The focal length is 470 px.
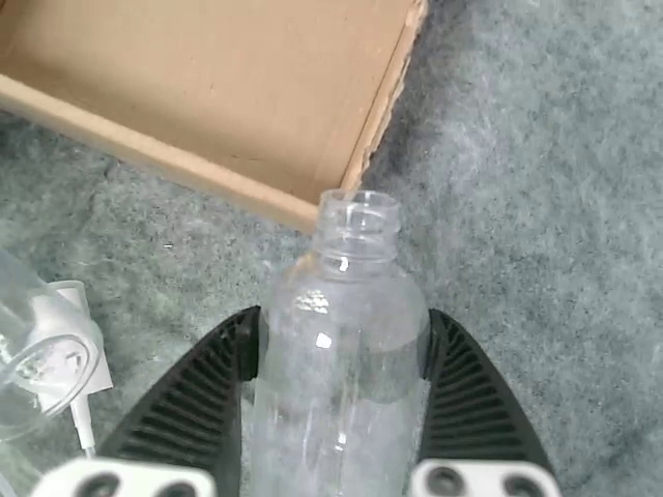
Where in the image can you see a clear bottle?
(342, 343)

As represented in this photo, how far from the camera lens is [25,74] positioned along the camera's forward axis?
0.18 metres

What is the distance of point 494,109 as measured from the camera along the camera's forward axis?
191mm

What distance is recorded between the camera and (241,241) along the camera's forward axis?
0.18 m

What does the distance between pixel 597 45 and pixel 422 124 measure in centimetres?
8.2

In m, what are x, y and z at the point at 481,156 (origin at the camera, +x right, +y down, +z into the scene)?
(0.056, -0.037, 0.189)

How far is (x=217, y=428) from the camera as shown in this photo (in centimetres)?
9.1

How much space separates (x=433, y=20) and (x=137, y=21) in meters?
0.12

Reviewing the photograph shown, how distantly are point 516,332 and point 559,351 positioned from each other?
0.02 metres

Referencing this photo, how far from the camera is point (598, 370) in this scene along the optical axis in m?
0.18

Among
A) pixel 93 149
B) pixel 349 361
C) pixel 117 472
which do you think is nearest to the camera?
pixel 117 472

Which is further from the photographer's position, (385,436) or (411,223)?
(411,223)

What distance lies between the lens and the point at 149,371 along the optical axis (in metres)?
0.17

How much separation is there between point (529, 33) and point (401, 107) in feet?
0.21

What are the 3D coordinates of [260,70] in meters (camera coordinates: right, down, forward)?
(-0.032, -0.071, 0.187)

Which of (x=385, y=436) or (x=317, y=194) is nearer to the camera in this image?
(x=385, y=436)

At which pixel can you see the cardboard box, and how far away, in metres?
(208, 84), 0.186 metres

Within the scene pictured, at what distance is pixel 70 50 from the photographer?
0.604 ft

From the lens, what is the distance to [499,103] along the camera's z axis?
19.1 centimetres
